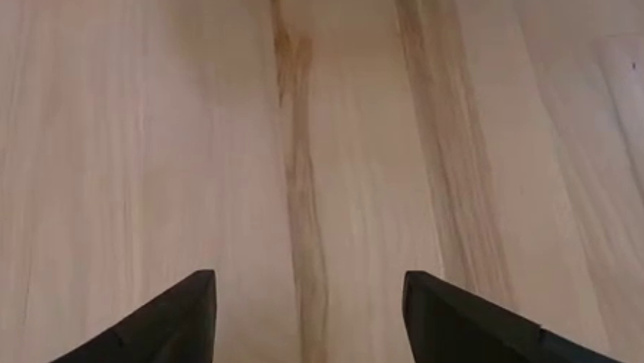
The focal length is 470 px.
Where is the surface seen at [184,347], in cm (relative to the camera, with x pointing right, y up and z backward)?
(-2.3, -2.8, -7.6)

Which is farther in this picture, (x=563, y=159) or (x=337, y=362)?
(x=563, y=159)

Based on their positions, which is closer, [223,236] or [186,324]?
[186,324]

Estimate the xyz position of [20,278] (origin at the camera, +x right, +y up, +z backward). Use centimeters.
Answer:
(-9.4, -3.0, -13.5)

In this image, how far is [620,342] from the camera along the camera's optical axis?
0.151 metres

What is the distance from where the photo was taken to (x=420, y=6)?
19.1 centimetres

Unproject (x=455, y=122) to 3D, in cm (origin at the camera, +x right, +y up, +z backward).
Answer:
(4.7, 2.1, -17.3)

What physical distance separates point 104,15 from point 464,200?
0.148 meters

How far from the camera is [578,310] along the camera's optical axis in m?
0.153

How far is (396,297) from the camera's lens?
148 mm

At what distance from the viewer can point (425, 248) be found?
15.5 centimetres

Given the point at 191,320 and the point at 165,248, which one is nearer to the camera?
the point at 191,320

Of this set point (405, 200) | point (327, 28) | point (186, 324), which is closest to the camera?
point (186, 324)

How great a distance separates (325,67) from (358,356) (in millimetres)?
101

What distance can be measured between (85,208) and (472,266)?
127 mm

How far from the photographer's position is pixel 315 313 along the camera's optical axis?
0.143m

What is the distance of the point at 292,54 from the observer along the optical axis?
6.93 inches

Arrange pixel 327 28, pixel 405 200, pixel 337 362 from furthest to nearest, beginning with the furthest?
1. pixel 327 28
2. pixel 405 200
3. pixel 337 362

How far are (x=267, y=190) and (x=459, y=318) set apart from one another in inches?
3.42

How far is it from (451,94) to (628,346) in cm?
9.9

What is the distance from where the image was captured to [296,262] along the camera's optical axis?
0.148 meters

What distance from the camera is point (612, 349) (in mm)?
150

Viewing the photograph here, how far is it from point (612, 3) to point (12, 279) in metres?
0.243
